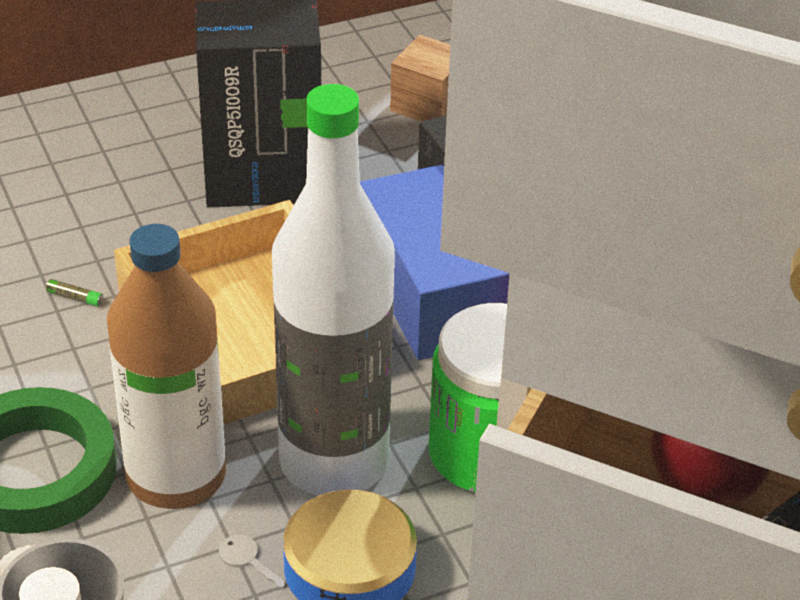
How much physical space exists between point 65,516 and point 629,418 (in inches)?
18.87

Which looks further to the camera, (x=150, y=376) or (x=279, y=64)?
(x=279, y=64)

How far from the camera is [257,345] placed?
4.225 ft

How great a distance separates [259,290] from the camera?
4.372 ft

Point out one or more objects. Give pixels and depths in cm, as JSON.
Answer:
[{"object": "box", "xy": [256, 97], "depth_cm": 134.1}, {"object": "can", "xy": [349, 548], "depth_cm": 110.7}]

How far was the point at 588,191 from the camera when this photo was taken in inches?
24.84

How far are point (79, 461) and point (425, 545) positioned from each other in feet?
0.808

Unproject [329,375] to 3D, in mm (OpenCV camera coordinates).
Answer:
(-44, 48, 1107)

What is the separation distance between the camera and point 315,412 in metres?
1.131

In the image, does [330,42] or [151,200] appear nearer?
[151,200]

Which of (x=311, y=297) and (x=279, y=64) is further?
(x=279, y=64)

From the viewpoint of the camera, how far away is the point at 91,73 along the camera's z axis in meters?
1.537

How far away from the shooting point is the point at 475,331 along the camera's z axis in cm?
115.2

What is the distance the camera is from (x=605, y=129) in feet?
2.004

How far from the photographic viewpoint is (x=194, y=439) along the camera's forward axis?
1.136m

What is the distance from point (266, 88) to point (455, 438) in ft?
1.108

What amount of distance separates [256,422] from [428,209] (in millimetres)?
210

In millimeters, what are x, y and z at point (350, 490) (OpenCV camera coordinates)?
(-32, 124, 1143)
